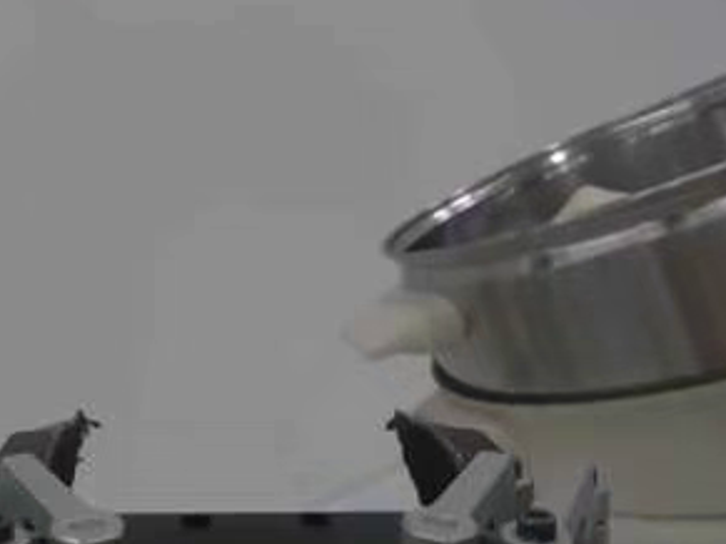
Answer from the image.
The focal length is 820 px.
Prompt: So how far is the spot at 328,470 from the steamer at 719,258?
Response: 50.5 cm

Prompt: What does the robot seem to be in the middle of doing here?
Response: Approaching a cooking pot

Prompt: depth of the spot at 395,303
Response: 41.5 cm

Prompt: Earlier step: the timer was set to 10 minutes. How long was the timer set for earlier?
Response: The timer was set for 10 minutes.

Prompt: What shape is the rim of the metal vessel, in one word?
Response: Round

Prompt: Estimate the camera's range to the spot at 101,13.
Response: 66.2 cm

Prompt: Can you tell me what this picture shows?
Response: A two-fingered gripper is open in front of a shiny metal pot with a pale handle, resting on a cream-coloured base against a plain grey background.

